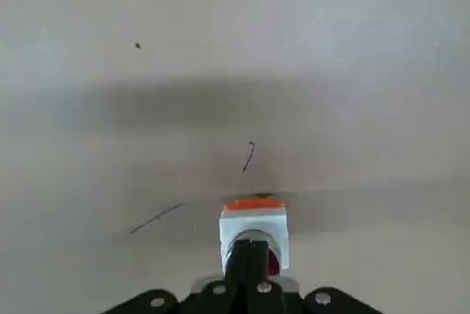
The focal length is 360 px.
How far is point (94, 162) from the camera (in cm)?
23.2
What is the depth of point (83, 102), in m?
0.225
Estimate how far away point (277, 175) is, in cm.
23.4
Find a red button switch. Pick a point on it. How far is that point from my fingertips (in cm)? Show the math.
Where the fingertips would meet: pixel (253, 255), depth ≈ 15.6 cm
Red button switch: pixel (254, 231), depth ≈ 19.4 cm
Ahead = object depth - fingertip depth = 19.4 - 15.6 = 3.8 cm
Right of the fingertips ≈ -0.1 cm
Down from the fingertips ≈ 0.0 cm
Distance = √(ahead² + right² + down²) = √(3.8² + (-0.1)² + 0.0²) = 3.8 cm
